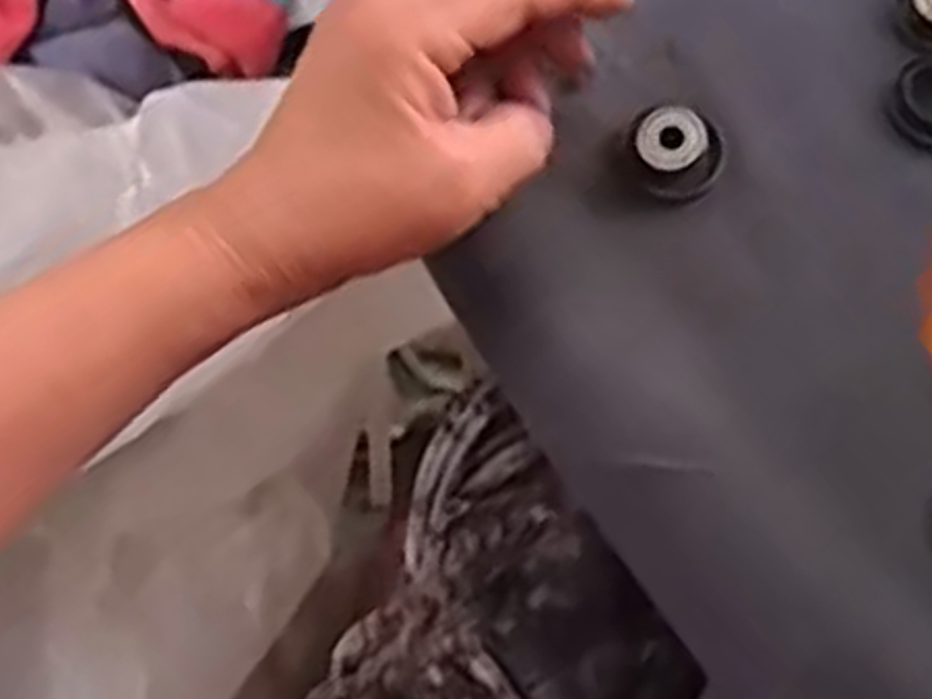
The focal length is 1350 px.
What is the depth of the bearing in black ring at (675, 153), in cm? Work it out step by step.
Edge pixels: (675, 103), (675, 202)
Physical size ~ 3.1 cm
Size in pixels = 202 - 103 = 99 px
Distance from the camera = focal length * physical size / size in pixels = 1350 * 3.1 / 99 = 42.3 cm
